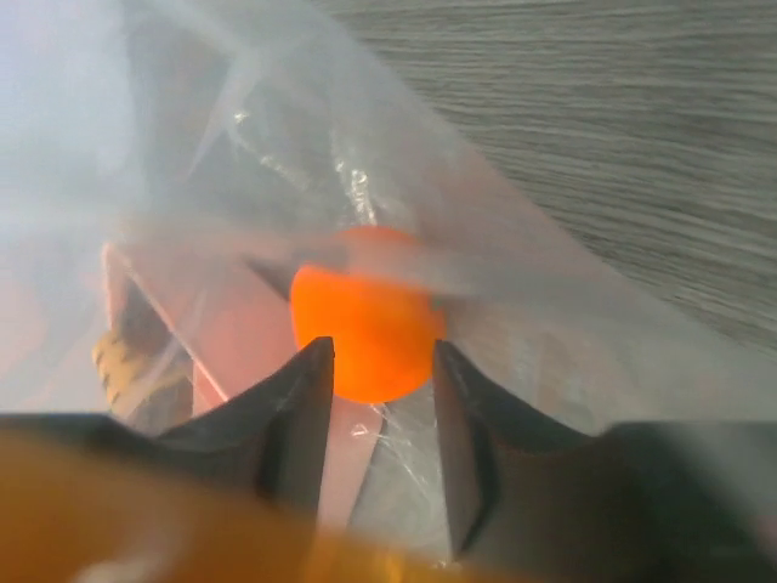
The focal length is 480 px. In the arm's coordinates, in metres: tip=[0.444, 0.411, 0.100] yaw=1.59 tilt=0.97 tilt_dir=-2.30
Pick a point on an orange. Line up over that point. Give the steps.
Orange: pixel (364, 304)
Going straight down, the gripper lands at: (513, 301)
Offset right in the image ≈ -0.028 m
Offset up in the image ≈ 0.005 m
Image right, in the arm's axes = (cos(yaw), sin(yaw)) = (cos(1.59), sin(1.59)) = (-0.019, 1.000)
Image up, in the arm's axes = (-sin(yaw), cos(yaw)) = (-1.000, -0.019)
Move = offset right × image right + offset up × image up = -0.028 × (-0.019, 1.000) + 0.005 × (-1.000, -0.019) = (-0.004, -0.028) m
Goal = tip + move = (0.444, 0.411) + (-0.004, -0.028) = (0.440, 0.383) m
Length of the move = √((-0.004)² + (-0.028)²) = 0.028 m
Already lined up (within 0.02 m)? 0.028 ≥ 0.02, so no
